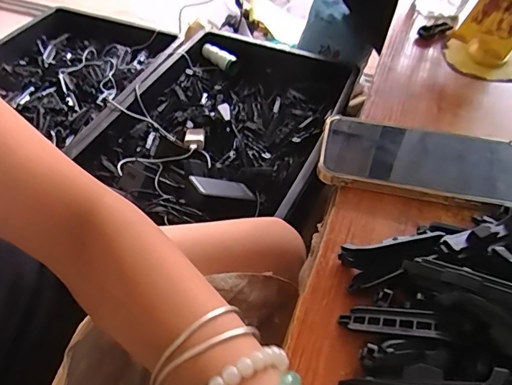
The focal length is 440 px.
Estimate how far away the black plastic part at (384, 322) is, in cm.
27.2
